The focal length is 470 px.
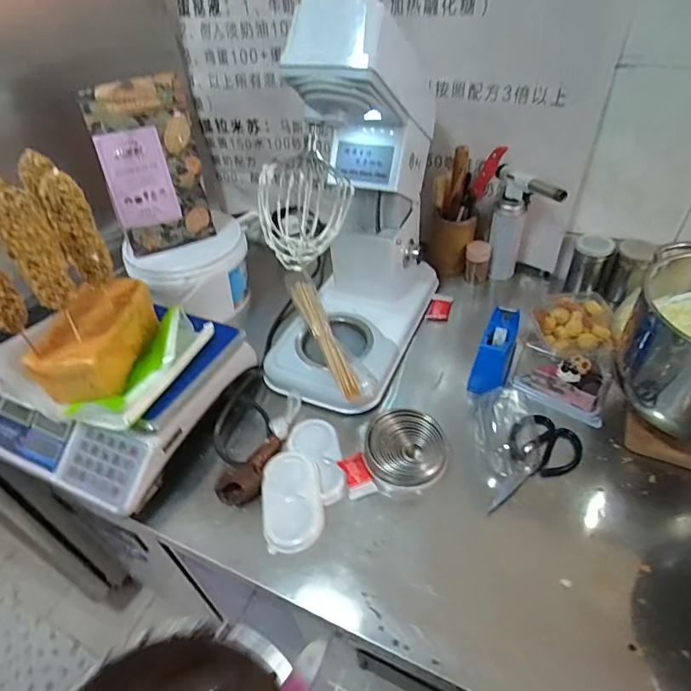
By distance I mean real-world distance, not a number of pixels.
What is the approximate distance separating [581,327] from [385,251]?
1.211ft

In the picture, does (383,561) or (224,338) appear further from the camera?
(224,338)

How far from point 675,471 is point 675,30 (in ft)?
2.55

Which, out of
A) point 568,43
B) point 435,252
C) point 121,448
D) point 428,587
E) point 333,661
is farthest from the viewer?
point 333,661

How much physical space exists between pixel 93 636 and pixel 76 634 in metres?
0.05

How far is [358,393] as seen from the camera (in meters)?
0.75

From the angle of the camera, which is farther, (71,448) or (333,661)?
(333,661)

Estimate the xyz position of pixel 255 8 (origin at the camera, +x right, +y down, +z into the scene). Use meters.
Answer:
(-0.171, -0.641, 0.902)

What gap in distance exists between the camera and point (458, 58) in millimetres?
831

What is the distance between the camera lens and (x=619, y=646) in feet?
1.75

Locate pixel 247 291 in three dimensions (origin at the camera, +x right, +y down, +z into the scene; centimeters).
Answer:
(-21.4, -11.8, 103.0)

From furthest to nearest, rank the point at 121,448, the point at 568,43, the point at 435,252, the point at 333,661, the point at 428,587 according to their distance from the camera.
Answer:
1. the point at 333,661
2. the point at 435,252
3. the point at 568,43
4. the point at 121,448
5. the point at 428,587

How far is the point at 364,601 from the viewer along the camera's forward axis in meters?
0.58

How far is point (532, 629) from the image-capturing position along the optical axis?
21.97 inches

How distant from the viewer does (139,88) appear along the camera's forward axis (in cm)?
76.7

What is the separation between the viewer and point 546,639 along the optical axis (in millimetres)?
548

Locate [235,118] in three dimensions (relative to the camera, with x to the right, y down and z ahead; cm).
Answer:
(-24.7, -50.8, 106.2)

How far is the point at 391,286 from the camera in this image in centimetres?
86.9

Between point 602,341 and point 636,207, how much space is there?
0.29 m

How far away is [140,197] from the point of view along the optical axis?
2.732ft

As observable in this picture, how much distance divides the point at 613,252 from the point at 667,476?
42.4 centimetres

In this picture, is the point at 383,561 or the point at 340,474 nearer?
the point at 383,561

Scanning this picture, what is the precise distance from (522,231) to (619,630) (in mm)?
696
